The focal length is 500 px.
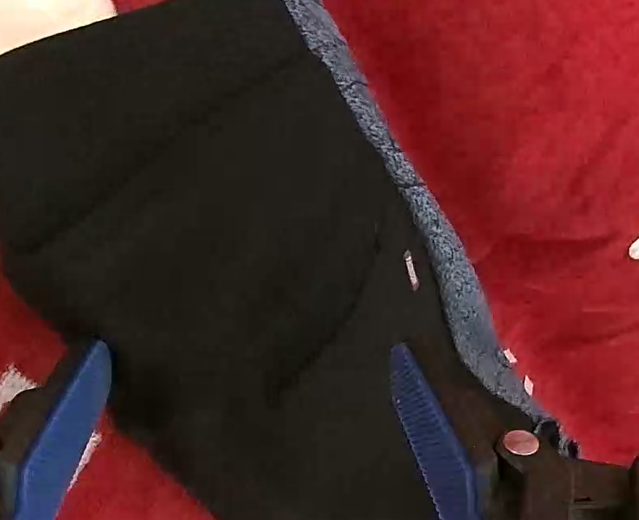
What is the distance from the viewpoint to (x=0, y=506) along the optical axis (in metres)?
0.06

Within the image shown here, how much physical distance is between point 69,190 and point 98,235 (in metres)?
0.01

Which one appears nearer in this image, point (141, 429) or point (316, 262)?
point (141, 429)

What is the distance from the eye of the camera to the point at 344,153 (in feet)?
0.64

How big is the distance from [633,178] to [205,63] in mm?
271

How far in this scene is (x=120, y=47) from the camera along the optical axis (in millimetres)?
121

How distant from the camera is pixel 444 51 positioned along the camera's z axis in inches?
9.89

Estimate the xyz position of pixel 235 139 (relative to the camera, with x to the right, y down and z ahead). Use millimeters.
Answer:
(-26, -38, 153)

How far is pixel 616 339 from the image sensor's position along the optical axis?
345mm

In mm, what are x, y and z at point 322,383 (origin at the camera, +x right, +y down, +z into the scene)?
(2, 43, 170)

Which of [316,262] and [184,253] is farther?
[316,262]

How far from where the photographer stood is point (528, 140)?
270mm

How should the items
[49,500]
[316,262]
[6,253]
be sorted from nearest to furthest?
[49,500]
[6,253]
[316,262]

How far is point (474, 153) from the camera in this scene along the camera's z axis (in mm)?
286

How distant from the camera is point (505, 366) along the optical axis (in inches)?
12.36

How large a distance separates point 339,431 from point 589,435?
0.40 metres

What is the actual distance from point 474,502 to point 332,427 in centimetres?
10.1
